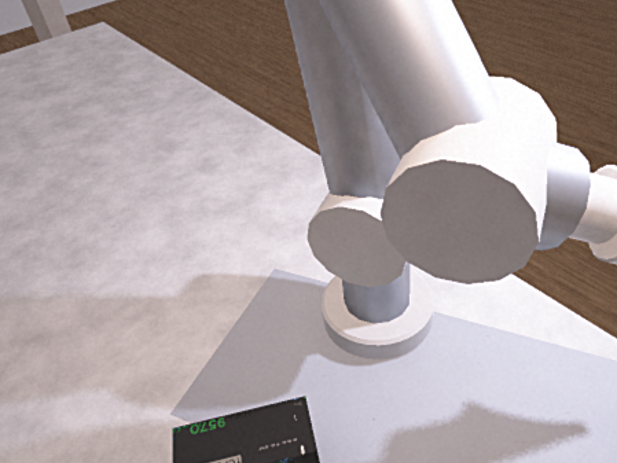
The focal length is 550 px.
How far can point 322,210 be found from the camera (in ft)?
1.76

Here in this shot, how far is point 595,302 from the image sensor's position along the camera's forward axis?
168.5cm

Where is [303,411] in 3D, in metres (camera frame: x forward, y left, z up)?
(0.523, 0.005, -0.173)

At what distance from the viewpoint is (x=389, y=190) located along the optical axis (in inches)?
14.45

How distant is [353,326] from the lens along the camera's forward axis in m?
0.65

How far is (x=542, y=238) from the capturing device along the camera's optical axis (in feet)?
1.28

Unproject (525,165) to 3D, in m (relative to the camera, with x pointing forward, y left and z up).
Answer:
(0.343, -0.138, 0.042)

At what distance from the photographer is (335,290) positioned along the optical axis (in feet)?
2.27

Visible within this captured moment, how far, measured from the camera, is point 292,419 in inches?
20.40

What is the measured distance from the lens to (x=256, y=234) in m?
0.85

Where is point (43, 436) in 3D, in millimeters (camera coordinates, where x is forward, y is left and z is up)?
(625, 297, -230)

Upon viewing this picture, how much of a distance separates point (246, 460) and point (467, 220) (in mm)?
300

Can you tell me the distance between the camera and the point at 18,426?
638 mm
